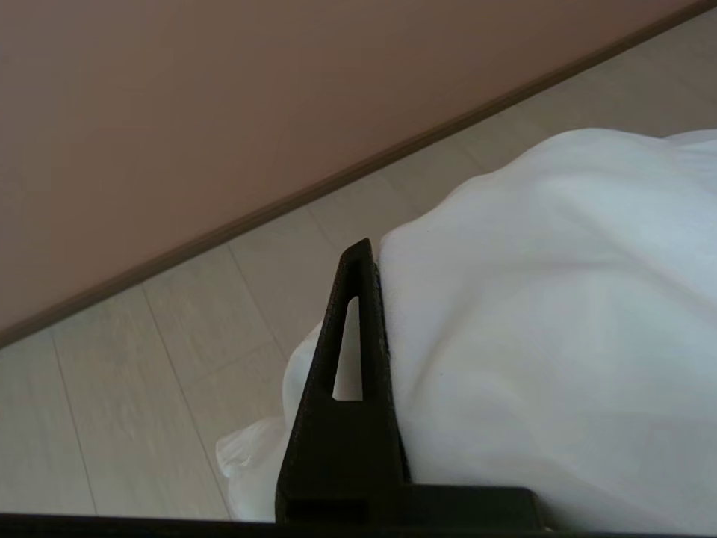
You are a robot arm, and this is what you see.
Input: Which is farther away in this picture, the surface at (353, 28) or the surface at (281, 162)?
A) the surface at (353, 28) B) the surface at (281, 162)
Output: B) the surface at (281, 162)
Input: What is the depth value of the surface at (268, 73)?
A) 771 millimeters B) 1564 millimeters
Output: A) 771 millimeters
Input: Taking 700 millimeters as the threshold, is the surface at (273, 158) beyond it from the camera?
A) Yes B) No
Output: A) Yes
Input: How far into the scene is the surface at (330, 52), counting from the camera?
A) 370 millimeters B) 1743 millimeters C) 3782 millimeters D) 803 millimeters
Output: D) 803 millimeters
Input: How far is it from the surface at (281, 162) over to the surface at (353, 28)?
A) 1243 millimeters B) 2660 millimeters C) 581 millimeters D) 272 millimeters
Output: D) 272 millimeters
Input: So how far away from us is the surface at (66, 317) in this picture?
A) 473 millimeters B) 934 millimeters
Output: B) 934 millimeters
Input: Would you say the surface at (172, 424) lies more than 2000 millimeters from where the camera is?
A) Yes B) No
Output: B) No
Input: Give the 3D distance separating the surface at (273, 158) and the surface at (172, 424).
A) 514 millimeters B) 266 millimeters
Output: A) 514 millimeters
